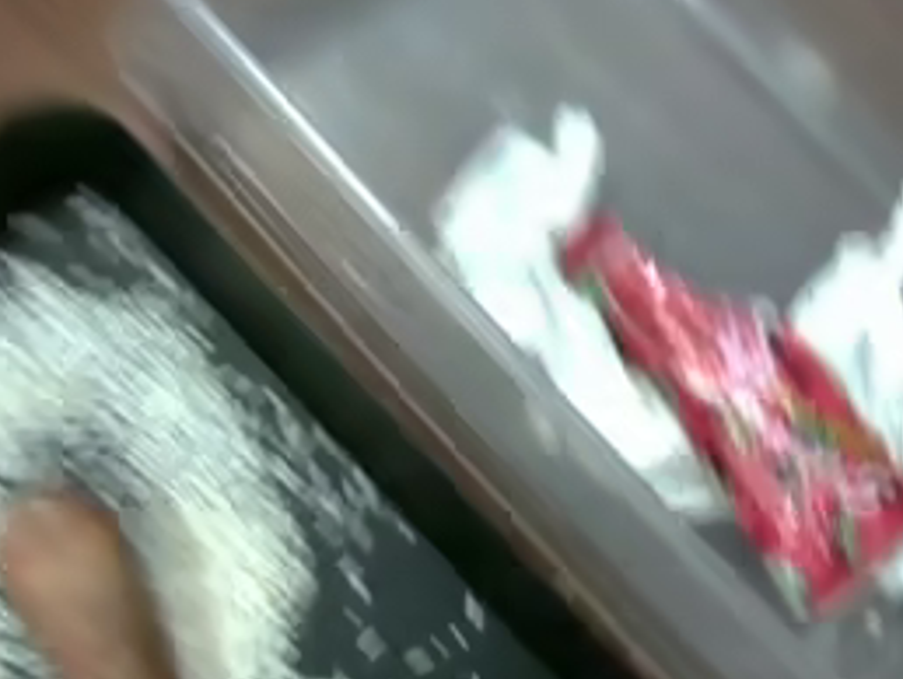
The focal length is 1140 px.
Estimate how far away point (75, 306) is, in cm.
33.5
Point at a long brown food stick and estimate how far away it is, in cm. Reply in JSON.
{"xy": [71, 582], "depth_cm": 28.3}
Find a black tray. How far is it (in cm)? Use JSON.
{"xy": [57, 152], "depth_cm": 33.2}
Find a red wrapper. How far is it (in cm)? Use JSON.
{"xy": [827, 498], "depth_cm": 33.4}
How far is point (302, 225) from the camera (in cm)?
35.4
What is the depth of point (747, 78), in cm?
40.6
